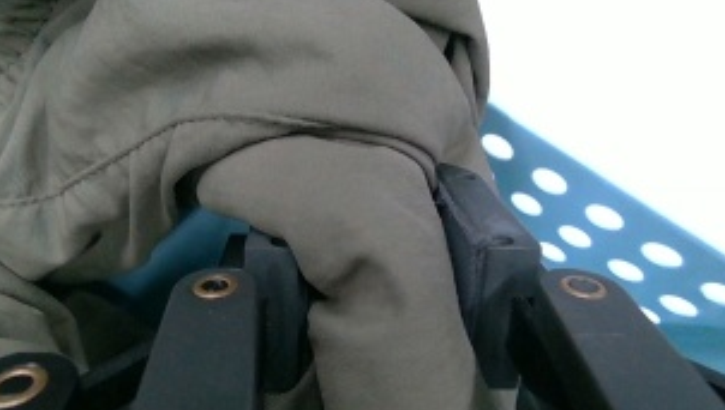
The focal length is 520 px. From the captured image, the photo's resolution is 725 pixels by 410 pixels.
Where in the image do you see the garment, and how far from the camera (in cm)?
[368,272], 8.0 cm

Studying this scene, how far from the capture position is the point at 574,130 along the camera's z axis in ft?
0.685

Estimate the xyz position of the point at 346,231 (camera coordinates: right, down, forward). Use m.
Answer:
(-0.003, 0.004, 0.081)

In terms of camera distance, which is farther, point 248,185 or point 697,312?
point 697,312

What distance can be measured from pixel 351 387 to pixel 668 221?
8.2cm

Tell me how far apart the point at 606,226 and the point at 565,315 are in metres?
0.070

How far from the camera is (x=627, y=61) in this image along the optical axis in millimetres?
217

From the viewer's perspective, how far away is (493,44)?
0.718 ft

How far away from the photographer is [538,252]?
0.081 metres

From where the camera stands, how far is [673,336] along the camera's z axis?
0.148 meters

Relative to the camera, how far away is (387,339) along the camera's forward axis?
0.253ft

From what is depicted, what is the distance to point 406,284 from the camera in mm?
79

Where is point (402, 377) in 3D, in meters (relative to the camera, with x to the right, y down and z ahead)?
(0.006, 0.025, 0.076)

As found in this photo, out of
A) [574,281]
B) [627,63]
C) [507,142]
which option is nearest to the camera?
[574,281]

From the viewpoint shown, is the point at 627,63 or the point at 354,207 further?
the point at 627,63

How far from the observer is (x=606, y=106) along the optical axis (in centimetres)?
21.2

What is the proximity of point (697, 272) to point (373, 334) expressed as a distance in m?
0.088

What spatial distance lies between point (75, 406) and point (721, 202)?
0.724 ft
